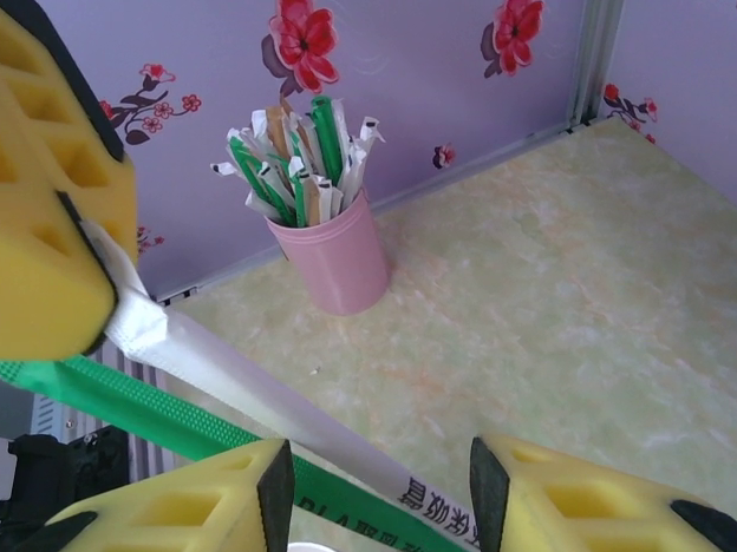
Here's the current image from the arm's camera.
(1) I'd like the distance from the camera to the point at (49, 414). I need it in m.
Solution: Approximately 0.560 m.
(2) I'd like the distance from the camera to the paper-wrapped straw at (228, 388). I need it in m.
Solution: Approximately 0.080 m.
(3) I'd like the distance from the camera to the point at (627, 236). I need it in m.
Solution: Approximately 0.537 m.
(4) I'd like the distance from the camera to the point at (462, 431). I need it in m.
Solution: Approximately 0.448 m.
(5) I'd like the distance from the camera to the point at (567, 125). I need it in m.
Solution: Approximately 0.705 m.
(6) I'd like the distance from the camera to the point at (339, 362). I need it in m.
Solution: Approximately 0.520 m.
